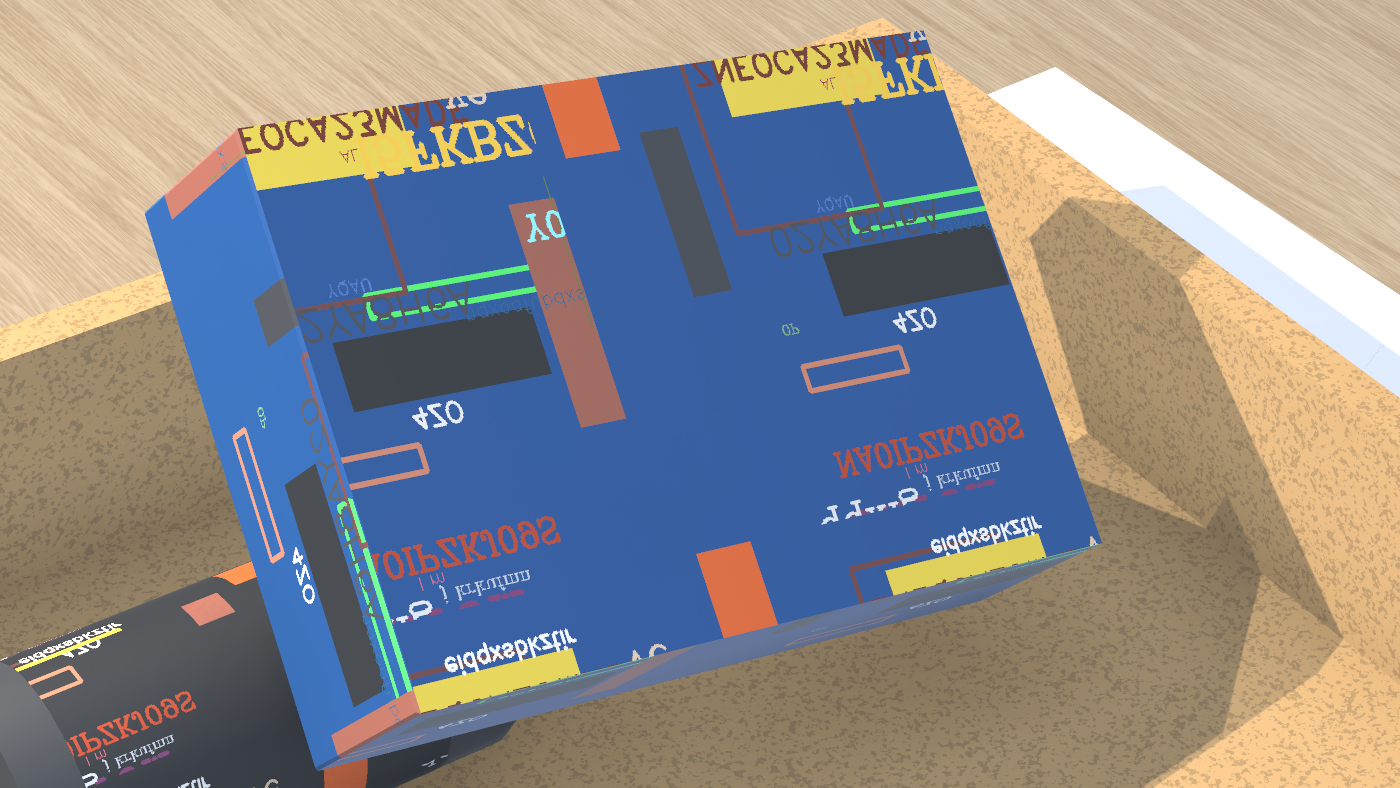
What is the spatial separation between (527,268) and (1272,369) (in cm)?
21.7

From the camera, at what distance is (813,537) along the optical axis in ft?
3.046

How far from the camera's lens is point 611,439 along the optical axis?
90.7 centimetres

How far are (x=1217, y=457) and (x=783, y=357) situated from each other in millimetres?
160

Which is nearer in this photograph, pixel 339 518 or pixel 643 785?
pixel 339 518

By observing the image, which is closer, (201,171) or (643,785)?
(201,171)

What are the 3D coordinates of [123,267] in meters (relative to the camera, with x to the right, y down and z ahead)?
(-0.420, -0.092, 2.768)

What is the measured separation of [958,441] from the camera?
3.152 ft

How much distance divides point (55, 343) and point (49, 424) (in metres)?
0.025

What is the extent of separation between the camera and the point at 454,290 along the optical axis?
898 mm

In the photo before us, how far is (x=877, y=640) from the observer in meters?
1.018

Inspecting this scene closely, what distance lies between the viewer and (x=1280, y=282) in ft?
3.803

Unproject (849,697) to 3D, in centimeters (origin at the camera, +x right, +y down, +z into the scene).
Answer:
(3.9, 8.0, 99.9)

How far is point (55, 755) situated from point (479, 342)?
0.138 m

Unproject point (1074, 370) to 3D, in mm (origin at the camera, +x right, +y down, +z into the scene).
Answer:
(107, -7, 1087)

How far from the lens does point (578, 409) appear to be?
0.905 meters

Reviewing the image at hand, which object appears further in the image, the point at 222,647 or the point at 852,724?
the point at 852,724

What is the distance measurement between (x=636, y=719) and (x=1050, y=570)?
12.9 centimetres

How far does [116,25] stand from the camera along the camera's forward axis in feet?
9.963

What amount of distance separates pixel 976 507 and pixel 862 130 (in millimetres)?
102

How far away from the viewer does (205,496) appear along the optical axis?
1059 mm
